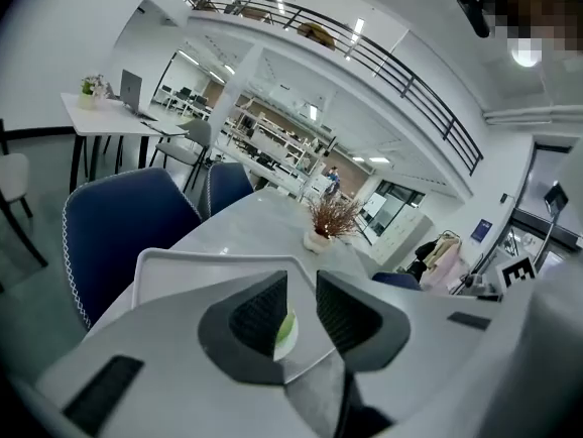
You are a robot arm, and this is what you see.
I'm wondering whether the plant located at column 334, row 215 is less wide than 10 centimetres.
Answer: No
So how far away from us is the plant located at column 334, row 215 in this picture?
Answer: 517 millimetres
